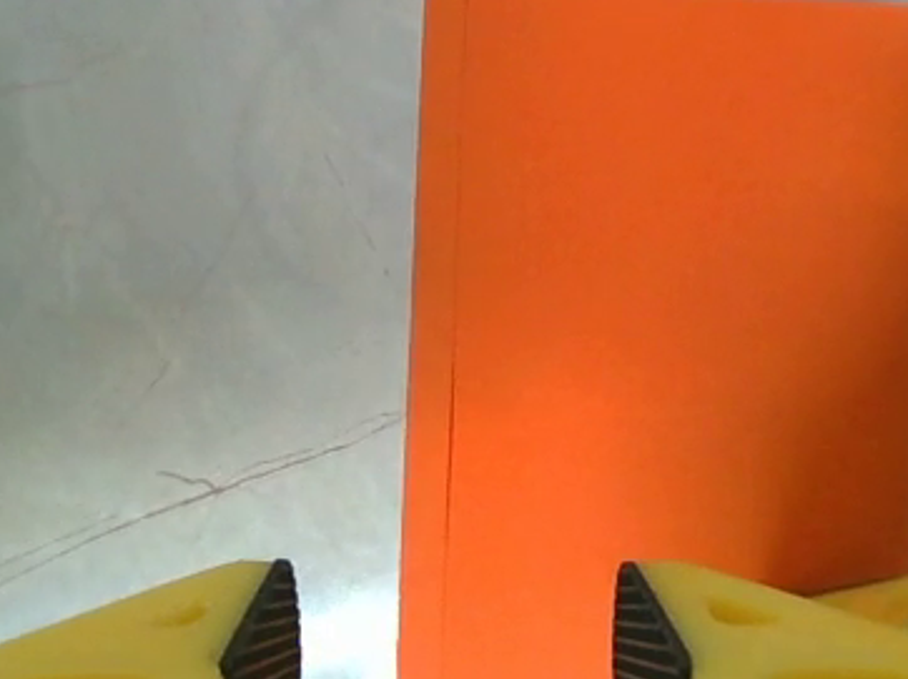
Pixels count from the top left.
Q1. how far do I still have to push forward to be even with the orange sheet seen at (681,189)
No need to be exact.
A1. 8 cm from the fingertips.

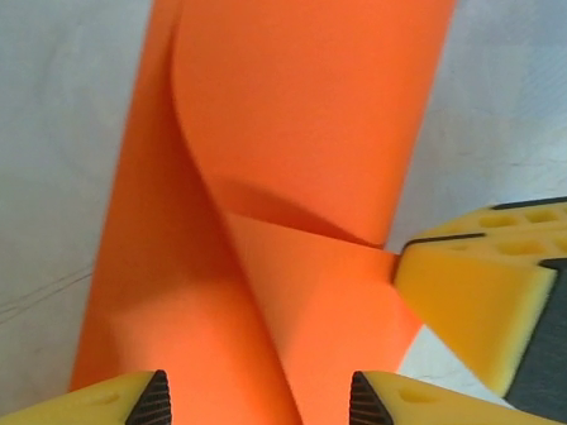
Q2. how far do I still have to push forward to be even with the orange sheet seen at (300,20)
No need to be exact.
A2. 5 cm from the fingertips.

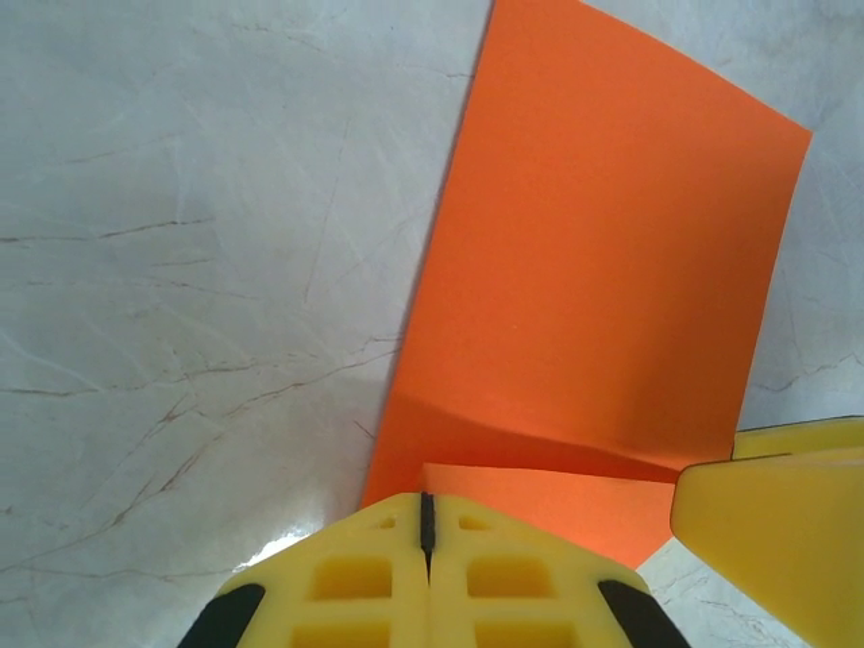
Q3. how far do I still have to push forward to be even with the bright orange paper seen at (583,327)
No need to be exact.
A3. 5 cm from the fingertips.

